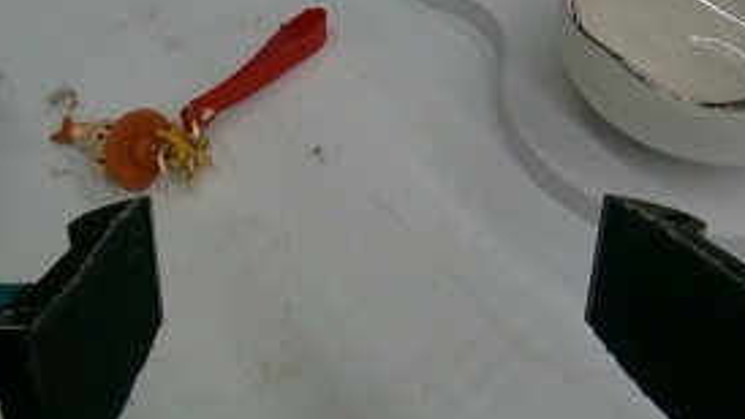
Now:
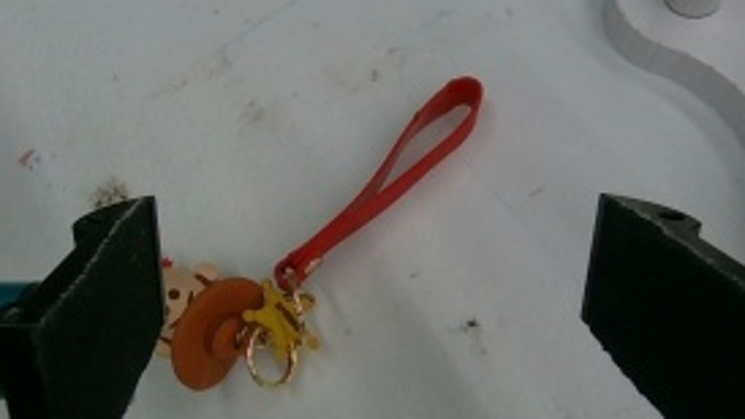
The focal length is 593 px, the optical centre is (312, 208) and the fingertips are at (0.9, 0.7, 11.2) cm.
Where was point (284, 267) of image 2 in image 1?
[186, 111]
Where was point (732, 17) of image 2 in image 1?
out of view
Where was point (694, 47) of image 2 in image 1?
out of view
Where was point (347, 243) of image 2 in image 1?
[232, 109]
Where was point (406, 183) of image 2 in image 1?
[274, 73]
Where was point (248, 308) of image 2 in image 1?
[159, 128]
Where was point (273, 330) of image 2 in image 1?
[177, 146]
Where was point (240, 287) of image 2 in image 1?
[151, 115]
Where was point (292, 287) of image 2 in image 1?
[192, 125]
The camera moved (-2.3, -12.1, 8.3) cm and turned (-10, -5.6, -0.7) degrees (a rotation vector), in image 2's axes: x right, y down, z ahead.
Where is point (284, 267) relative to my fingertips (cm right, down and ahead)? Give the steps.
Match in image 1: (186, 111)
Lens distortion: small
With the camera's turn undone = (186, 111) rotated by (10, 5.6, 0.7) degrees = (243, 2)
Shift in y = 2 - 267 = -265 px
Pixels from centre = 2 - 208 = -206 px
Depth = (focal length × move down - pixels from centre × move ahead) / shift = (593 × (-12.1) - (-206) × 8.3) / (-265) = (-7175.3 - (-1709.8)) / (-265) = -5465.5 / (-265) = 20.6 cm
Right of the camera = (x - centre x) × depth / focal length = (284 - 312) × 20.6 / 593 = -1.0 cm
Down from the camera = (y - centre y) × depth / focal length = (267 - 208) × 20.6 / 593 = 2.0 cm
Offset = (right, down, depth) - fingertips = (-1.0, 2.0, 20.6) - (0.9, 0.7, 11.2) = (-1.9, 1.3, 9.4) cm
Would closing now pinch that exact spot? no
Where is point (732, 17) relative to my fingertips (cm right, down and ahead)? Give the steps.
Match in image 1: out of view, so can't triangulate
Estimated depth ≈ 22.4 cm
Right of the camera ≈ 16.1 cm
Down from the camera ≈ -7.3 cm
Offset = (right, down, depth) - fingertips = (16.1, -7.3, 22.4) - (0.9, 0.7, 11.2) = (15.2, -8.0, 11.2) cm
Would closing now pinch that exact spot? no
